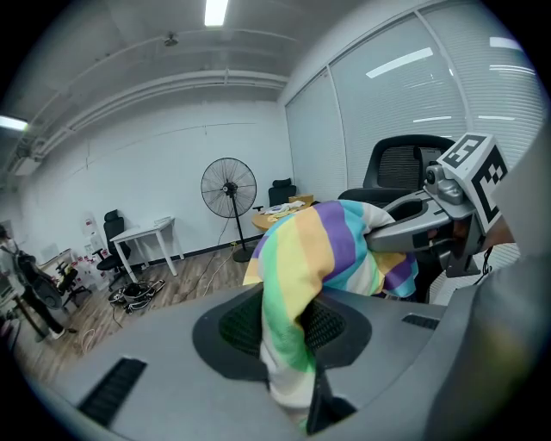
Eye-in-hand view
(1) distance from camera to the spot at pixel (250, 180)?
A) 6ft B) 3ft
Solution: A)
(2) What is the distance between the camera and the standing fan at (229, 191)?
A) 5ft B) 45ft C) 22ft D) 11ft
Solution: A)
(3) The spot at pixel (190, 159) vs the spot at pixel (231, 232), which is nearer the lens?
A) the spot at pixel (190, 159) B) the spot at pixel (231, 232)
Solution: A)
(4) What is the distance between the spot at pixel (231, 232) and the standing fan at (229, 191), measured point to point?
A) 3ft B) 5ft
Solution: A)
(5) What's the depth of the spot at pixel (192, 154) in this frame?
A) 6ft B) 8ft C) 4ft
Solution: A)
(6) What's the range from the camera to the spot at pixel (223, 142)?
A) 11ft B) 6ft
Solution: B)
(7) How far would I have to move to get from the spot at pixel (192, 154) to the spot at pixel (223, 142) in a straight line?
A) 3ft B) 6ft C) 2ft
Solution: C)
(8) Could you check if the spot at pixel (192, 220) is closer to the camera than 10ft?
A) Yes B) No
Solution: A)
